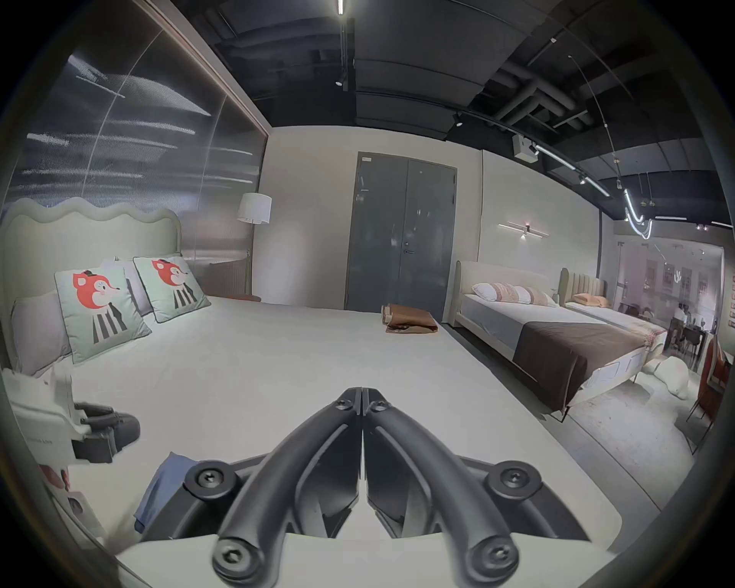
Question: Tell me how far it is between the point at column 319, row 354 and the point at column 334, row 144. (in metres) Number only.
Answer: 3.00

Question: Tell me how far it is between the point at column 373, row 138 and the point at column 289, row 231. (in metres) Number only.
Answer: 1.79

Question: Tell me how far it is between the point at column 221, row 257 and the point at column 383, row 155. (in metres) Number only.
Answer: 2.49

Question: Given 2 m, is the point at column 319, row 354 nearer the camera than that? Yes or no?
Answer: yes

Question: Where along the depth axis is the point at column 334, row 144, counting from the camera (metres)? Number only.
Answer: 2.59

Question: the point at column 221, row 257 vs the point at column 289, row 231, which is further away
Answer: point at column 289, row 231

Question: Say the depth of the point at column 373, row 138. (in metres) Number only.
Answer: 2.59

